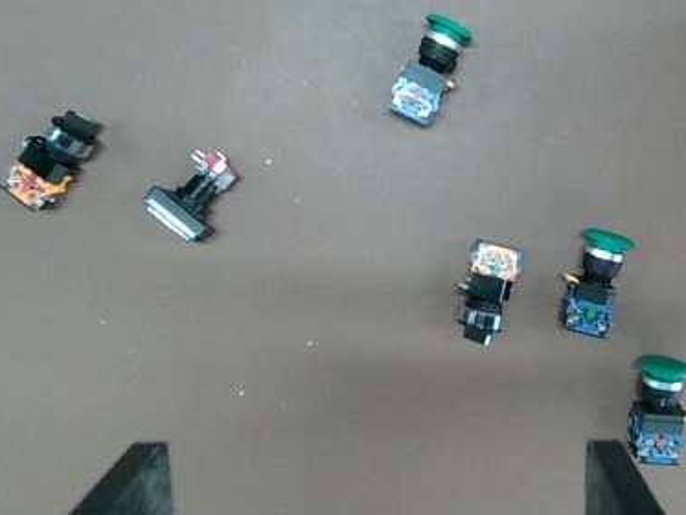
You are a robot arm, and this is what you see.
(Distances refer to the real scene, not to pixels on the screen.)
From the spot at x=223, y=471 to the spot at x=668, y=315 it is 37.4 centimetres.
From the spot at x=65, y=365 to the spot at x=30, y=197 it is 13.6 centimetres.
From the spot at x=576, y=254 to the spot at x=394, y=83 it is 19.4 centimetres.
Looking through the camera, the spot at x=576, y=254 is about 54.1 centimetres away.
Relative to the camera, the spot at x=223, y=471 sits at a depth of 59.3 centimetres.
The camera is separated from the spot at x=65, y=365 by 59.5 centimetres.
